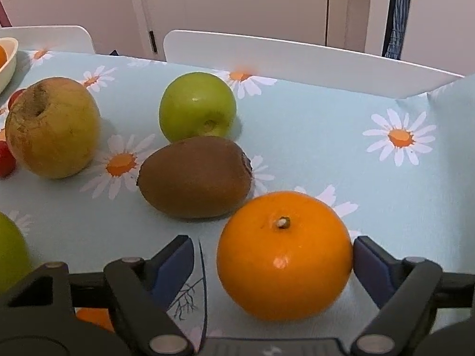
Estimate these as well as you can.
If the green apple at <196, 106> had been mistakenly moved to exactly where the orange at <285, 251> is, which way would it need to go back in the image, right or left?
left

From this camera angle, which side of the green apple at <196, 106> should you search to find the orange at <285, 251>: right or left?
right

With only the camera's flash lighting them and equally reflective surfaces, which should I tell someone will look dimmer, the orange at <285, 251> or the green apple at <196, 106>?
the green apple

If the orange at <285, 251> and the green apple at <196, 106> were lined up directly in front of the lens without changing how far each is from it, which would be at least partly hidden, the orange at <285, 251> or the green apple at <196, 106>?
the green apple

